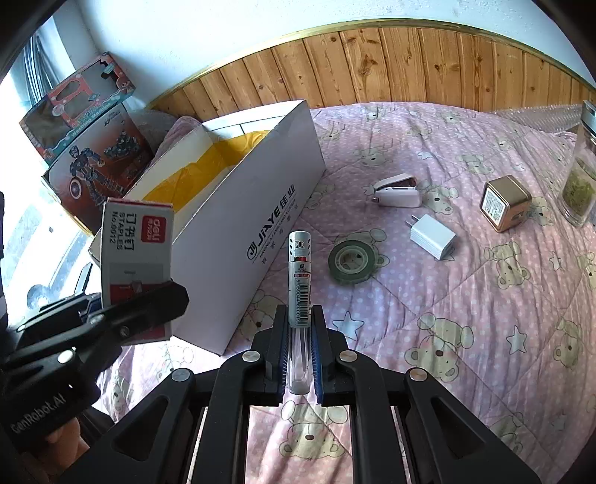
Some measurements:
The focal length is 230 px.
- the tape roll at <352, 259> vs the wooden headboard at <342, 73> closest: the tape roll
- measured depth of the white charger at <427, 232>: 20 centimeters
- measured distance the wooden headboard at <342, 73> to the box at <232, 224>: 50 centimeters
